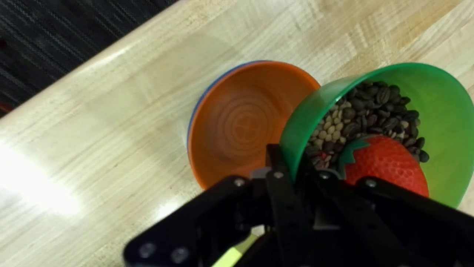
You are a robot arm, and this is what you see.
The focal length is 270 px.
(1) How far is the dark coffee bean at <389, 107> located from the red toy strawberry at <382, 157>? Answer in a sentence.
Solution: In the real scene, the dark coffee bean at <389, 107> and the red toy strawberry at <382, 157> are separated by 3.9 cm, point to point.
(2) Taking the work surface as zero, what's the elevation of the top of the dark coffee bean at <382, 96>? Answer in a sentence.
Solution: The top of the dark coffee bean at <382, 96> is 10.0 cm above the work surface.
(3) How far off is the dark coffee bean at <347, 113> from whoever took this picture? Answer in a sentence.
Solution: From the lens, the dark coffee bean at <347, 113> is about 17.5 cm away.
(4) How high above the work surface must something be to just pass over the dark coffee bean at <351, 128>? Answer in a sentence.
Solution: Measured up from the work surface, the highest point of the dark coffee bean at <351, 128> is at 9.7 cm.
